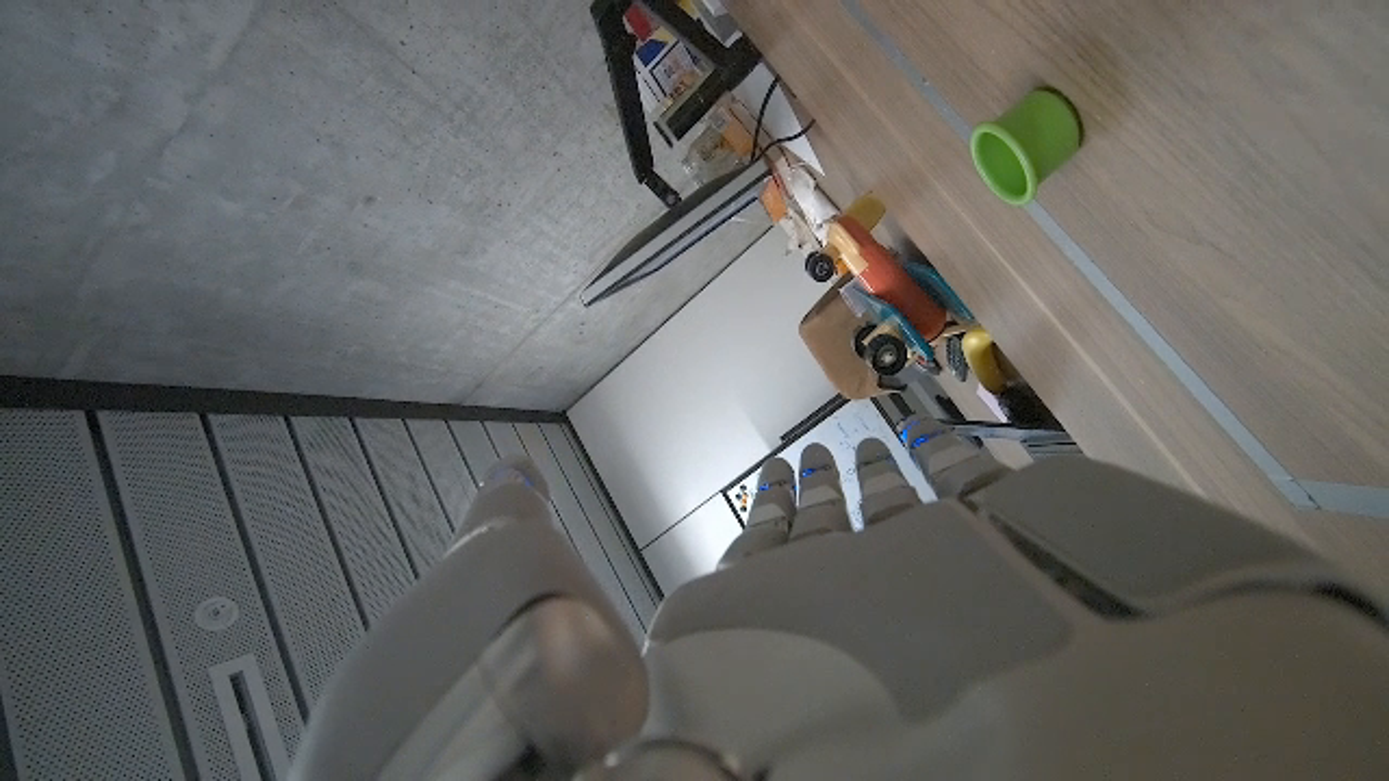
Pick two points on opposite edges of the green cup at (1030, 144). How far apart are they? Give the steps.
Actual span ≈ 4.1 cm
Edge pixels: (1001, 115), (1056, 170)
Span in pixels = √((1056 - 1001)² + (170 - 115)²) = 78 px
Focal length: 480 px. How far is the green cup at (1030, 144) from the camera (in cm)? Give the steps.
Distance = focal length · actual span / span in pixels = 480 · 4.1 / 78 = 25.2 cm
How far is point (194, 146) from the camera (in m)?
0.91
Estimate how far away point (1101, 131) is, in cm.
24.6
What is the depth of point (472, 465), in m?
2.04
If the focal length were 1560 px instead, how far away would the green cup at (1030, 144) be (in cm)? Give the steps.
Distance = focal length · actual span / span in pixels = 1560 · 4.1 / 78 = 82.0 cm
